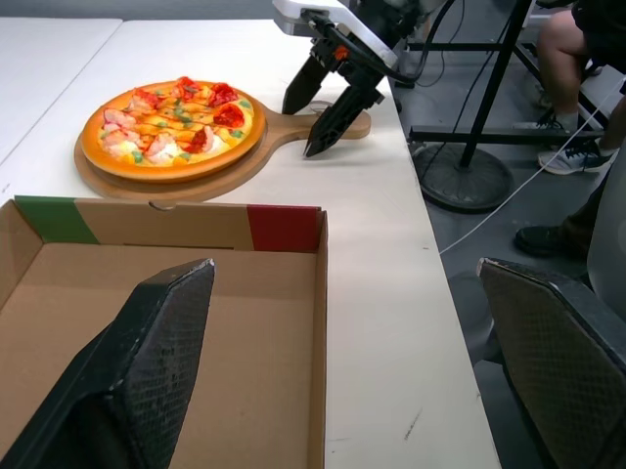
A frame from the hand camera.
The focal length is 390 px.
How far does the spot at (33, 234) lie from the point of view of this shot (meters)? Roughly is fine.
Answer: 0.28 meters
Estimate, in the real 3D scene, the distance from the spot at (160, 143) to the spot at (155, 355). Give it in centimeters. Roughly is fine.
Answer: 30 centimeters
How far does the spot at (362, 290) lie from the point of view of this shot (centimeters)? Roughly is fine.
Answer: 27 centimeters
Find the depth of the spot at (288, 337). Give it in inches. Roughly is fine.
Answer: 10 inches
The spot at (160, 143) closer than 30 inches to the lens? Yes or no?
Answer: yes
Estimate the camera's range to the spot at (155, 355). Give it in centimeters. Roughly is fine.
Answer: 6 centimeters
